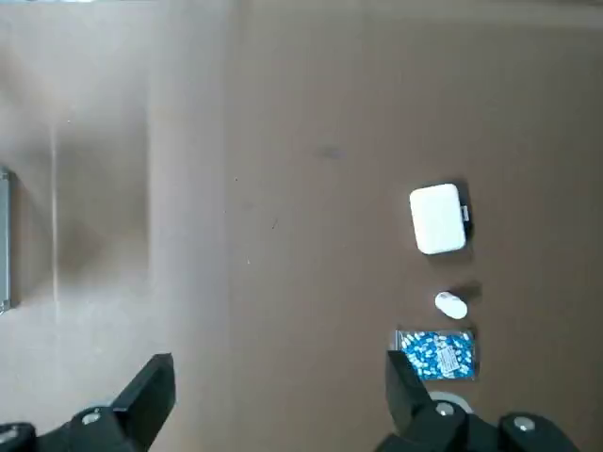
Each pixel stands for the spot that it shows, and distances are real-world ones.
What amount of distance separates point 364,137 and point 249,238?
0.258 m

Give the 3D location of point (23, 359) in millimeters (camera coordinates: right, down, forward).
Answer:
(-484, 228, 627)

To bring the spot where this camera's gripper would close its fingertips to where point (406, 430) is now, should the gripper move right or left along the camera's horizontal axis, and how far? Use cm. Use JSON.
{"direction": "right", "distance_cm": 3.4}

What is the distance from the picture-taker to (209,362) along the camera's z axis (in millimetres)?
626

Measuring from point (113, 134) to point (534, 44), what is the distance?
0.722 meters

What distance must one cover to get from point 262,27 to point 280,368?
577 millimetres

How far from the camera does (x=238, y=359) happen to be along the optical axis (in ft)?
2.051

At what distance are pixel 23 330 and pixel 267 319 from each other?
0.423 m

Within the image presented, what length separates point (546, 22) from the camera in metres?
0.604

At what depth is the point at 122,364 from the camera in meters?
0.627

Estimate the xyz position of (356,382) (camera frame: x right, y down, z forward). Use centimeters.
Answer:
(9.3, 26.8, 62.7)

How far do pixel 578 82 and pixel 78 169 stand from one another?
85.5 cm

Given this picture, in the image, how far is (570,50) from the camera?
0.606 m

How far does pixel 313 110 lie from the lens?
609 millimetres

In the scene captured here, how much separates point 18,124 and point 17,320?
335 mm

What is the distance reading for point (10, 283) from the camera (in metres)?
0.619

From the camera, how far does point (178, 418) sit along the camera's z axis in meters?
0.630

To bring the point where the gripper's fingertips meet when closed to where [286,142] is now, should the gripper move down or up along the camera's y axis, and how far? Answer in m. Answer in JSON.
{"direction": "up", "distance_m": 0.197}

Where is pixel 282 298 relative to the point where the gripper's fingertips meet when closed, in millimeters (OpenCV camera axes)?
(-26, 67, 466)

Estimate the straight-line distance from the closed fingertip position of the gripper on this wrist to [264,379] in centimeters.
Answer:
51.7

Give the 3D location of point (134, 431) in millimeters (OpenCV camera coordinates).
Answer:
(-50, 61, 108)

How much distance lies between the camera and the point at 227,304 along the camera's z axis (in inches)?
24.47
